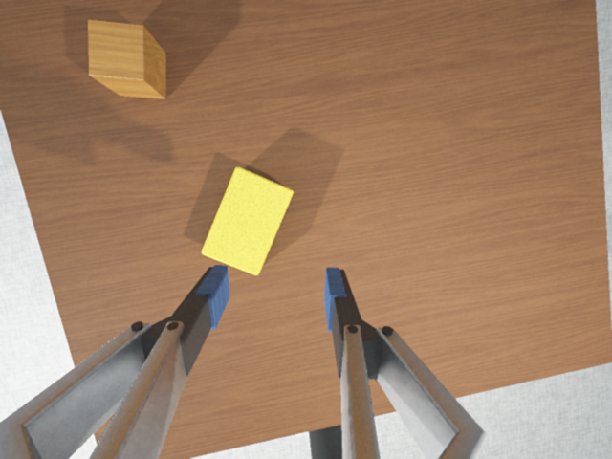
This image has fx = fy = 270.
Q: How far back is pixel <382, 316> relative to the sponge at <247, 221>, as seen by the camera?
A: Roughly 63 mm farther from the camera.
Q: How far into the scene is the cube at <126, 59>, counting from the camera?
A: Depth: 269 mm.
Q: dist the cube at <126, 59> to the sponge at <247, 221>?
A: Around 198 mm.
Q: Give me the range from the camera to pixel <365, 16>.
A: I'd say 332 mm.
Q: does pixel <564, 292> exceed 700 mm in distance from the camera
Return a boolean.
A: False
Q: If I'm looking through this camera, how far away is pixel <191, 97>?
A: Around 325 mm.
